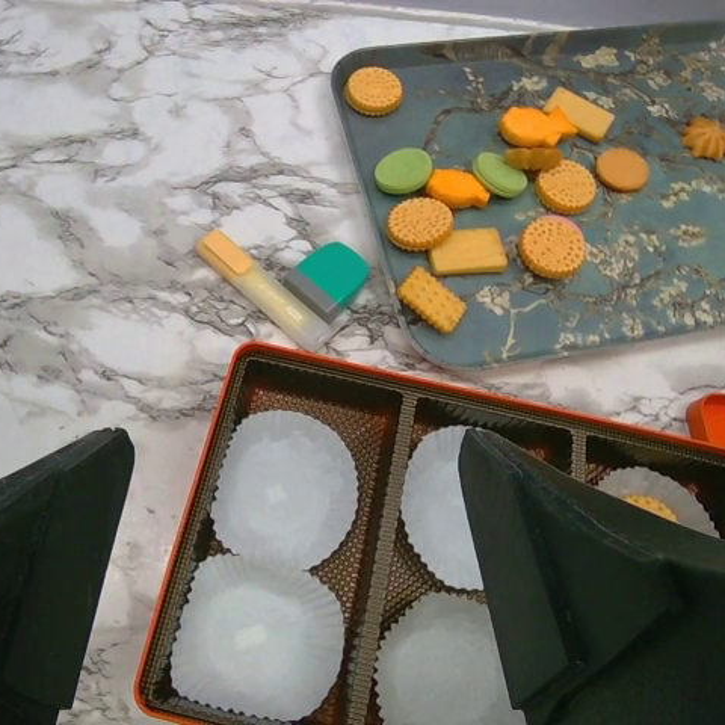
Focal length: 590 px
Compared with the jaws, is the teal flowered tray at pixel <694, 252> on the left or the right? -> Right
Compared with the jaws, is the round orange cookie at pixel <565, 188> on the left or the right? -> Right
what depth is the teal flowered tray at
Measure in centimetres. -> Roughly 46.2 centimeters
